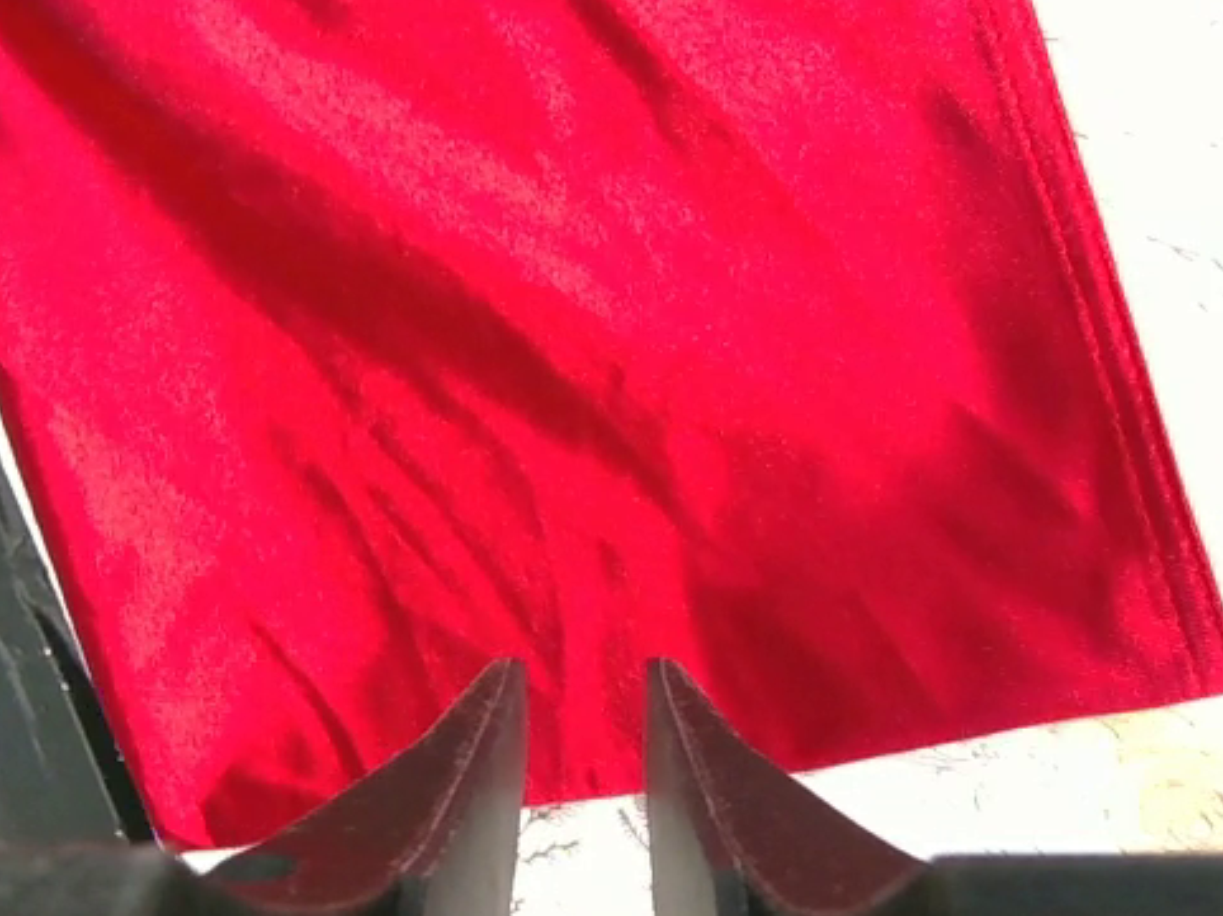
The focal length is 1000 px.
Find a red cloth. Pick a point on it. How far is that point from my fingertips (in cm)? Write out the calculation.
Where the fingertips would meet: pixel (582, 685), depth ≈ 14.9 cm
Red cloth: pixel (582, 305), depth ≈ 19.9 cm
Ahead = object depth − fingertip depth = 19.9 − 14.9 = 5.0 cm
Right of the fingertips ≈ -0.1 cm
Down from the fingertips ≈ -6.9 cm
Straight-line distance = √(ahead² + right² + down²) = √(5.0² + (-0.1)² + (-6.9)²) = 8.5 cm
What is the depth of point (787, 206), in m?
0.184
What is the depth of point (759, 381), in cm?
19.2
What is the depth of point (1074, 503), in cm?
17.9
